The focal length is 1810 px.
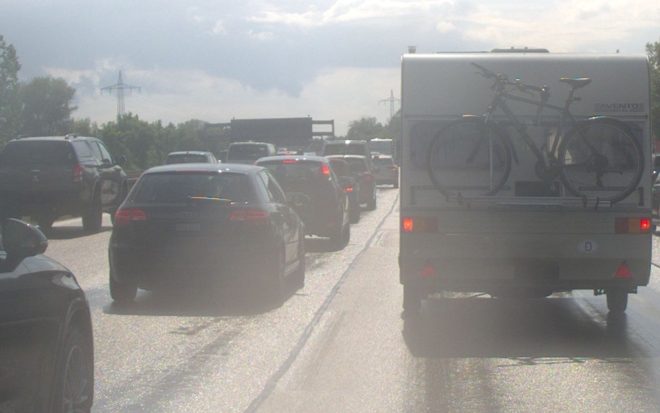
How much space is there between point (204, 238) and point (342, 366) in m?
4.50

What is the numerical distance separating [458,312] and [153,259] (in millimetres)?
3459

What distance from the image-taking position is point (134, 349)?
545 inches

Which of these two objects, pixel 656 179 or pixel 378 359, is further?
pixel 656 179

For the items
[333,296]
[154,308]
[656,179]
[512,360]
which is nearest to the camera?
[512,360]

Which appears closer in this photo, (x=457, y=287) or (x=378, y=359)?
(x=378, y=359)

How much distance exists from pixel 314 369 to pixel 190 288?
5.02 m

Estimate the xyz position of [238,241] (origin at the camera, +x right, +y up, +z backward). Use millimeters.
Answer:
(-873, -333, -17368)

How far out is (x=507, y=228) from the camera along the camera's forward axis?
49.4 feet

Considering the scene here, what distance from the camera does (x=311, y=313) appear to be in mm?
16986

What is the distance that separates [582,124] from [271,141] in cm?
5319

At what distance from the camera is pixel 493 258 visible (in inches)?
597

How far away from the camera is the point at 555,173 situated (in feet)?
49.3

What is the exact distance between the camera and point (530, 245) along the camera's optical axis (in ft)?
49.5

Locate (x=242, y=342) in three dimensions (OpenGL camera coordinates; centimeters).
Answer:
(-70, -108, -1453)

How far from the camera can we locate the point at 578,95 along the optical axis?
600 inches

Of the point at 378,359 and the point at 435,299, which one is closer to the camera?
the point at 378,359

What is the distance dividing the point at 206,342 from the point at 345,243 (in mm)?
14256

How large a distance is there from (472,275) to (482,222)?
47 cm

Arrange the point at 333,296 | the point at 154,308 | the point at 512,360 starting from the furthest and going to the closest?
the point at 333,296, the point at 154,308, the point at 512,360

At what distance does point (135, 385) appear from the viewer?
11600mm

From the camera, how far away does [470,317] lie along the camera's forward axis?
15063mm

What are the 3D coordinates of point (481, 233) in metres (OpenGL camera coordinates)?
(1.27, -0.22, -15.08)
